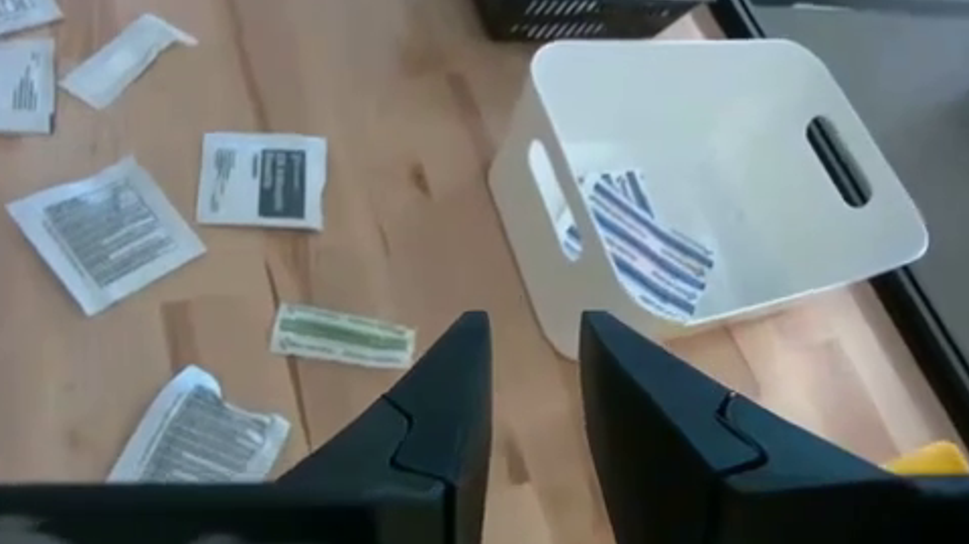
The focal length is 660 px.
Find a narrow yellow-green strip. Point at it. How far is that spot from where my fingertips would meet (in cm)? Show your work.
Where the fingertips would meet: at (549, 346), depth ≈ 10.9 cm
Narrow yellow-green strip: at (340, 334), depth ≈ 28.6 cm
Forward = object depth - fingertip depth = 28.6 - 10.9 = 17.7 cm
Right of the fingertips ≈ -7.3 cm
Down from the fingertips ≈ 2.5 cm
Distance = √(forward² + right² + down²) = √(17.7² + (-7.3)² + 2.5²) = 19.3 cm
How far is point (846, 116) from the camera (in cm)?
36.4
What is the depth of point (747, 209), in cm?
40.3
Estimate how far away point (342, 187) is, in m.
0.321
